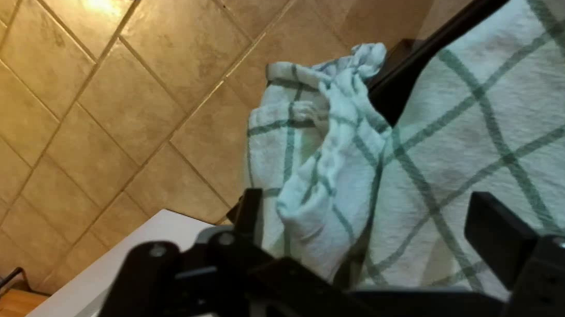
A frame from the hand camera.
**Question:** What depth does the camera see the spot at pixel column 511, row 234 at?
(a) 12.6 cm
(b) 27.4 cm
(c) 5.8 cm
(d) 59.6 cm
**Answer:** a

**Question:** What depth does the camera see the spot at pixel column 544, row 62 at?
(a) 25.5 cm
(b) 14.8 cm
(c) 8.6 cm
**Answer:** b

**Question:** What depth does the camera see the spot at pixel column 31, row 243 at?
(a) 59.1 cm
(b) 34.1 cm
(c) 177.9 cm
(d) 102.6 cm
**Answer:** c

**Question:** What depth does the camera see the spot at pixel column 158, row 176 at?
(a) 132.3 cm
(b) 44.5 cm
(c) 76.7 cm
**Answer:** a

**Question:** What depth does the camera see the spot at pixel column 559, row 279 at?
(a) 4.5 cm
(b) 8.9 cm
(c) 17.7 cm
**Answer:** b

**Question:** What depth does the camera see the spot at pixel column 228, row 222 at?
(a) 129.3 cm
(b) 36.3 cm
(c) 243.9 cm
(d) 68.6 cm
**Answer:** a

